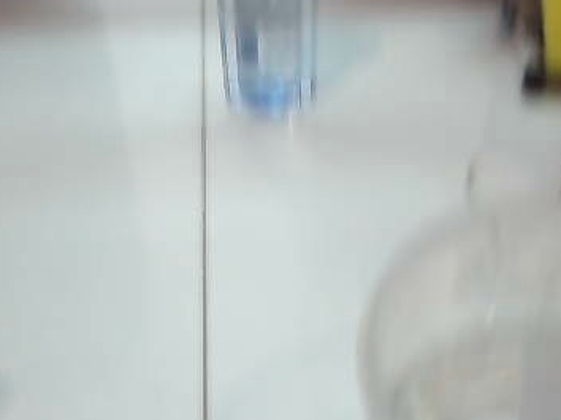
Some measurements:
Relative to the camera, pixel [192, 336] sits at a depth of 31.9 cm.
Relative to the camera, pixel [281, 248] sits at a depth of 36.7 cm.
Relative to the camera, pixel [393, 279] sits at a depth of 34.7 cm.
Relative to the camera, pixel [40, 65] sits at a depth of 53.5 cm.
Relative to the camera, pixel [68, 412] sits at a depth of 28.7 cm.
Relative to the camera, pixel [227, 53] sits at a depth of 47.0 cm.
